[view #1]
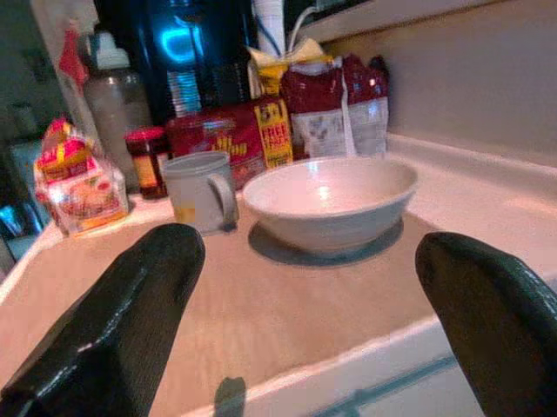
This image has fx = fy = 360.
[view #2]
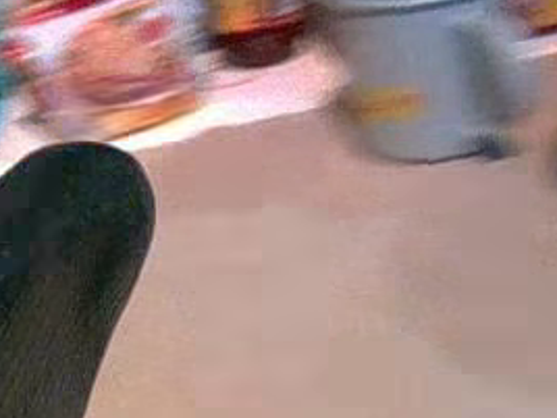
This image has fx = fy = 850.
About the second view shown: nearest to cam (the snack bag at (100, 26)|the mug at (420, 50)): The mug
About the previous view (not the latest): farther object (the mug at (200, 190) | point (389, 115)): Point (389, 115)
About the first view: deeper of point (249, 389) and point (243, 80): Point (243, 80)
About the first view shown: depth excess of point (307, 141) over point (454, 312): 44.2 cm
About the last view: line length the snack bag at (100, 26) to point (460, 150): 20.0 cm
